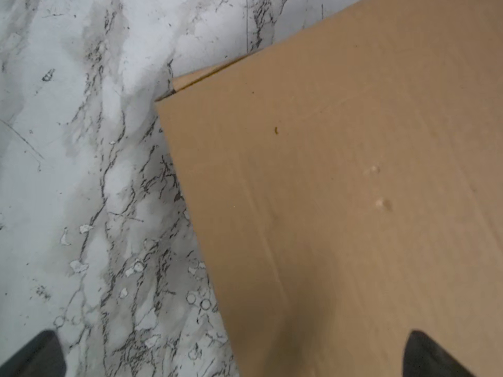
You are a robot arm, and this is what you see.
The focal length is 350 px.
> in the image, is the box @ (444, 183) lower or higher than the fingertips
Higher.
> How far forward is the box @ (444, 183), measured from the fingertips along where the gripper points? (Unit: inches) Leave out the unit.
1.6
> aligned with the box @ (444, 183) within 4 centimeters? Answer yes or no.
No.
